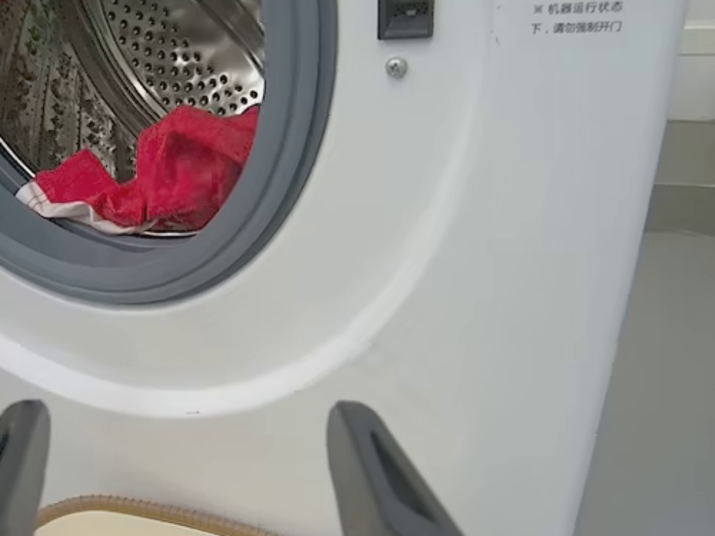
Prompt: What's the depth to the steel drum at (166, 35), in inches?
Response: 27.3 in.

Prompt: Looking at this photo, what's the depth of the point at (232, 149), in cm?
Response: 43.2 cm.

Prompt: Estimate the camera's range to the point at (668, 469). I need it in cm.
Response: 69.6 cm.

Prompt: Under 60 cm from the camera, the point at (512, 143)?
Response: Yes.

